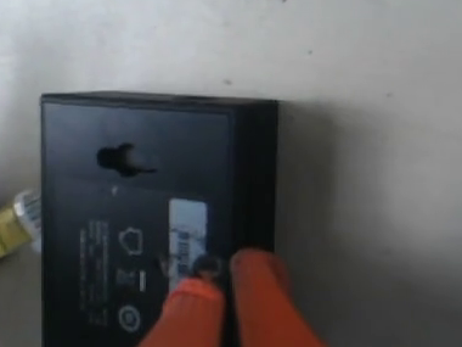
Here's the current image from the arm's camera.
What advance is still needed to bring the fingertips level with the black network box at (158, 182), in mm? Number only.
Answer: 9
tell me up or down in the wrist image to point at the black network box
Answer: up
What's the left-right separation from the fingertips to the black network box, in mm?
Answer: 15 to the left
